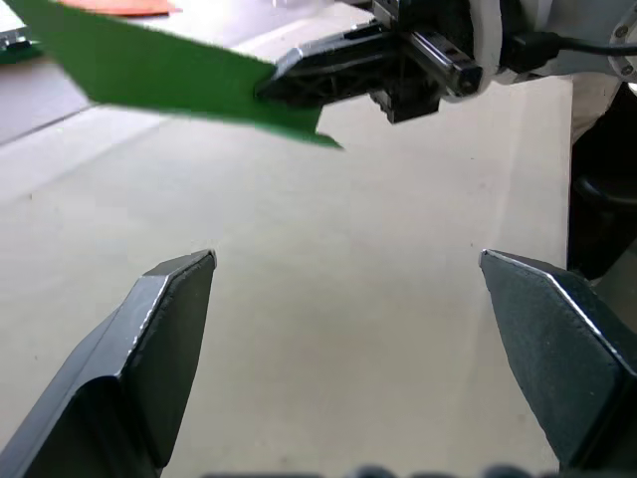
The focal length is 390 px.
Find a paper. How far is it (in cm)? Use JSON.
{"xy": [126, 65], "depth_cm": 15.1}
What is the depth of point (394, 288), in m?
0.25
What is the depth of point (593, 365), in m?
0.06
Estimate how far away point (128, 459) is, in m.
0.06
